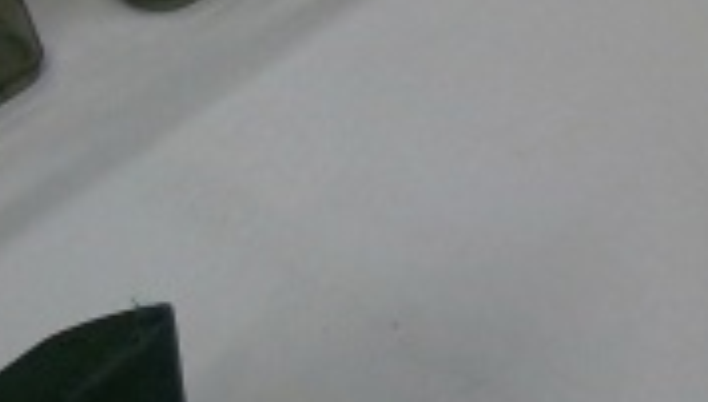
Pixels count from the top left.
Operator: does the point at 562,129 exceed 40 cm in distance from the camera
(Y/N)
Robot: N
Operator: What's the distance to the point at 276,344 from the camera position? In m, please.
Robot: approx. 0.155 m
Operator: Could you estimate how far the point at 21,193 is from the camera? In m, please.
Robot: approx. 0.182 m
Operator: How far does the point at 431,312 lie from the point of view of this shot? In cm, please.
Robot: approx. 15.8 cm
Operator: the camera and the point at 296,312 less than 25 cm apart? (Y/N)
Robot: Y
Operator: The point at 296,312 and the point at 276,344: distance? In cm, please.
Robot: approx. 0.7 cm
